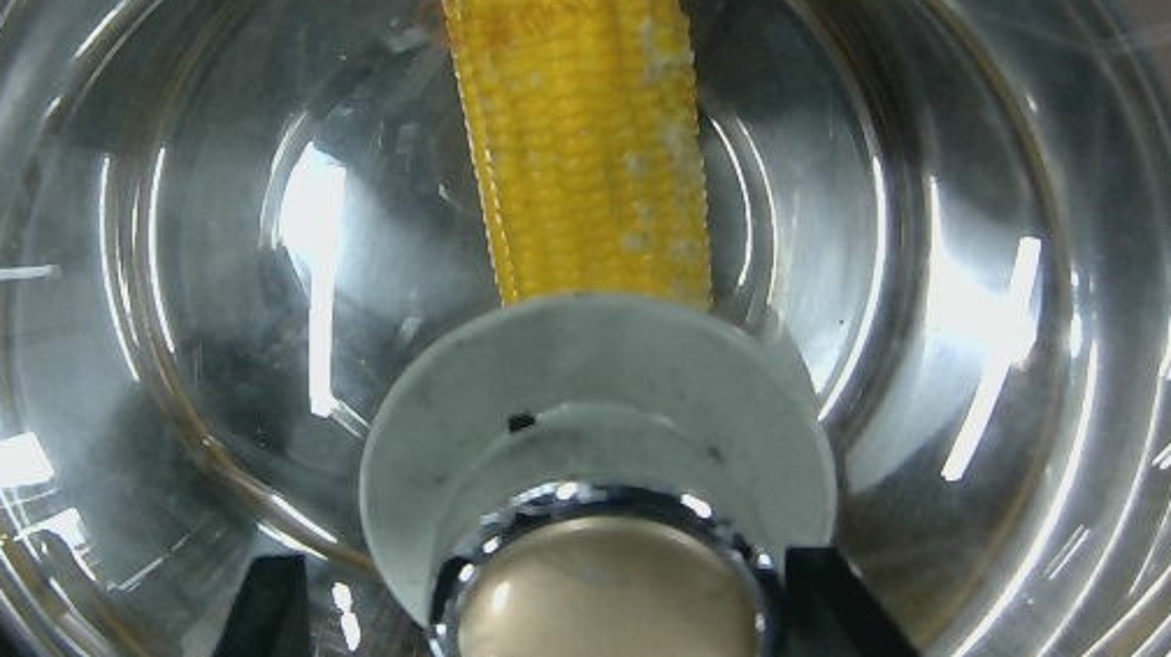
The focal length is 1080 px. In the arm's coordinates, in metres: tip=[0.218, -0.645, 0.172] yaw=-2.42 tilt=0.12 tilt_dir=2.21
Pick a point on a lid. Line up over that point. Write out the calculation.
Lid: pixel (196, 207)
Spot straight below the gripper: (542, 597)
Offset right in the image ~ -0.078 m
Offset up in the image ~ 0.034 m
Image right, in the arm's axes = (cos(yaw), sin(yaw)) = (cos(-2.42), sin(-2.42)) = (-0.751, -0.661)
Image up, in the arm's axes = (-sin(yaw), cos(yaw)) = (0.661, -0.751)
Move = offset right * image right + offset up * image up = -0.078 * (-0.751, -0.661) + 0.034 * (0.661, -0.751) = (0.081, 0.026) m
Goal = tip + move = (0.218, -0.645) + (0.081, 0.026) = (0.299, -0.619) m
Length of the move = sqrt(0.081**2 + 0.026**2) = 0.085 m
Lined up already (within 0.02 m)? 0.085 >= 0.02, so no
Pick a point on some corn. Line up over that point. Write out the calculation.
Corn: pixel (568, 29)
Spot straight below the gripper: (542, 597)
Offset right in the image ~ 0.009 m
Offset up in the image ~ 0.079 m
Image right, in the arm's axes = (cos(yaw), sin(yaw)) = (cos(-2.42), sin(-2.42)) = (-0.751, -0.661)
Image up, in the arm's axes = (-sin(yaw), cos(yaw)) = (0.661, -0.751)
Move = offset right * image right + offset up * image up = 0.009 * (-0.751, -0.661) + 0.079 * (0.661, -0.751) = (0.045, -0.065) m
Goal = tip + move = (0.218, -0.645) + (0.045, -0.065) = (0.263, -0.710) m
Length of the move = sqrt(0.045**2 + (-0.065)**2) = 0.079 m
Lined up already (within 0.02 m)? 0.079 >= 0.02, so no
